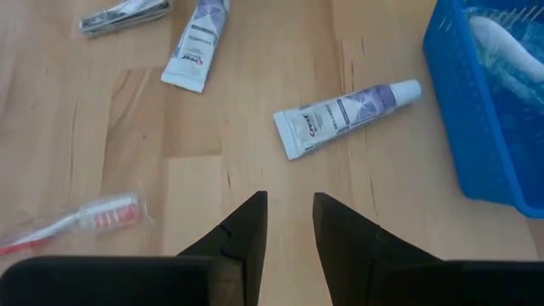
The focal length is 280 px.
**Quick one: point (510, 201) or point (417, 83), which is farther out from the camera? Return JSON.**
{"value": "point (417, 83)"}

**If I'm looking through this camera, how far away is point (530, 167)? Use cm. Return JSON.**
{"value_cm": 18.5}

**distance camera point (348, 65)
Use cm. Return JSON.**
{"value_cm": 21.6}

**Of point (140, 250) and point (255, 240), which one is farther from the camera? Return JSON.**
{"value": "point (140, 250)"}

**What's the z-distance of point (390, 27) from the camera? Use cm. Return JSON.**
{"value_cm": 22.2}

